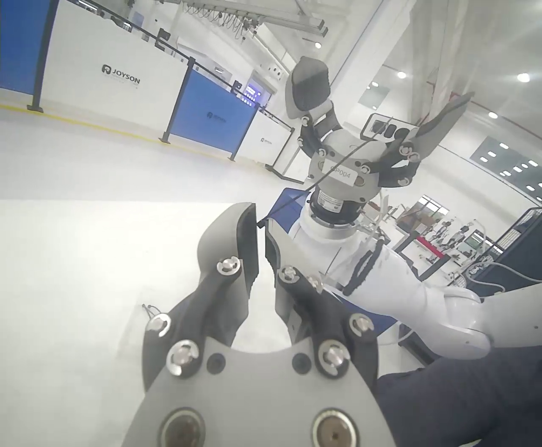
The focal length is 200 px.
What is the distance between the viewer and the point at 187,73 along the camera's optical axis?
9.105ft

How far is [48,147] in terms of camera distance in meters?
1.631

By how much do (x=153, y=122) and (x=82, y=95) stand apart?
875mm

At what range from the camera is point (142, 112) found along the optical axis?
8.980 feet

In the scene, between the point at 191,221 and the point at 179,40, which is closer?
the point at 191,221

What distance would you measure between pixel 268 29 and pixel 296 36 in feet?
2.839

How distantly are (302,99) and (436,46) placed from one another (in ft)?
25.506

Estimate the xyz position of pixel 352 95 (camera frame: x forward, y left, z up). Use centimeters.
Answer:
(479.9, -218.3, 312.6)

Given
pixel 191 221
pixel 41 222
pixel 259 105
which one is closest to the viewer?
pixel 41 222

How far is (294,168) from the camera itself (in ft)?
18.208

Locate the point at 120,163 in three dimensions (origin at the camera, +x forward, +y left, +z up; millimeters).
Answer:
(2060, 1485, 632)

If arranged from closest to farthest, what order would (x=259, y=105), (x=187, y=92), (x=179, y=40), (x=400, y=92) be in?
(x=187, y=92)
(x=259, y=105)
(x=179, y=40)
(x=400, y=92)

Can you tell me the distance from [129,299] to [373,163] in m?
0.411

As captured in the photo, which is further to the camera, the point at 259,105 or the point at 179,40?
the point at 179,40

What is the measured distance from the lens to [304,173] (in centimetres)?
595.6

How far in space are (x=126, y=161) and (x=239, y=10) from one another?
18.077 feet

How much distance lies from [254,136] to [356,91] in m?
2.834

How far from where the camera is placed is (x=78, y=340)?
25.7 cm

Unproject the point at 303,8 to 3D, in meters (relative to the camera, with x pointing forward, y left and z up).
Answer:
(4.144, -0.887, 4.741)

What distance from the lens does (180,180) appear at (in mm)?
2443

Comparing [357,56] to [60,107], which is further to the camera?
[357,56]

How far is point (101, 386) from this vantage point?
9.15 inches

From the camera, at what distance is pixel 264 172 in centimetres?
498.9
